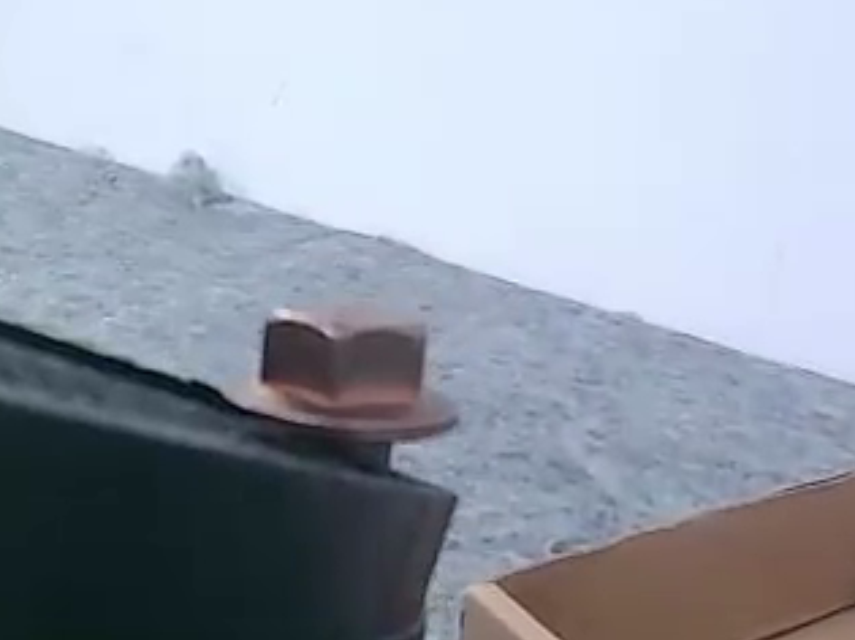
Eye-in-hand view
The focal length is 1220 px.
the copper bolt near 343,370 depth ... 4.2 in
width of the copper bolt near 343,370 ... 0.6 in
